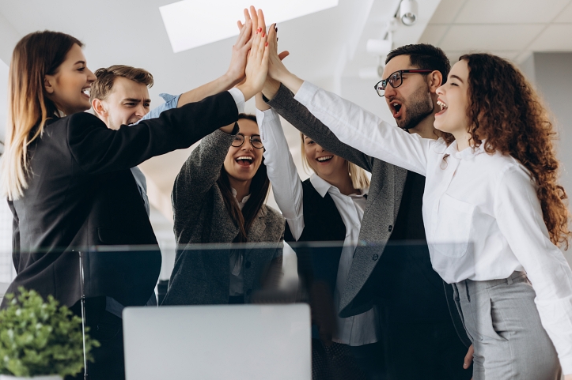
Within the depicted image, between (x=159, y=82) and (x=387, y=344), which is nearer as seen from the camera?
(x=387, y=344)

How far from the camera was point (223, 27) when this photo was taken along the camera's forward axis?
3879mm

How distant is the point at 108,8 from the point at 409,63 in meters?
2.09

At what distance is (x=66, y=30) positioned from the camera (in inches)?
134

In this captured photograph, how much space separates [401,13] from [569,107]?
1602 millimetres

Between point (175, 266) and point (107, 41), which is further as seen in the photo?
point (107, 41)

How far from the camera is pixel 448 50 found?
13.6 feet

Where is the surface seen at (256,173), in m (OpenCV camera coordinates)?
(-0.09, -0.05, 1.72)

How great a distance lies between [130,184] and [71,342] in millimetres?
381

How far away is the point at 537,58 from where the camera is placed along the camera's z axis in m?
4.06

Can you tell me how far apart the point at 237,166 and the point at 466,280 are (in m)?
0.85

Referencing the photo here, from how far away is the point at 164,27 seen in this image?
3.53 metres

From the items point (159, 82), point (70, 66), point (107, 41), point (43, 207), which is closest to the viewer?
point (43, 207)

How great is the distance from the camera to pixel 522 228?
1.04 metres

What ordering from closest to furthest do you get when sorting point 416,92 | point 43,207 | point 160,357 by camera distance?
point 160,357
point 43,207
point 416,92

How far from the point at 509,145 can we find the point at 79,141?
91cm

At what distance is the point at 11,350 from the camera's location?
95 centimetres

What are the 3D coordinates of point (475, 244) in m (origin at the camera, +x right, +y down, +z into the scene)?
(0.37, 0.11, 1.08)

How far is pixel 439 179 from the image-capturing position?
4.05 feet

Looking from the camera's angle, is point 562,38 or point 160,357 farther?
point 562,38

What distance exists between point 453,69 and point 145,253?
2.89 ft

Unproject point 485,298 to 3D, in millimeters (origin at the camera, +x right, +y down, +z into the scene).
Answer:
(389, 212, 1080)

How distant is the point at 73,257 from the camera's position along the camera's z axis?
987 mm
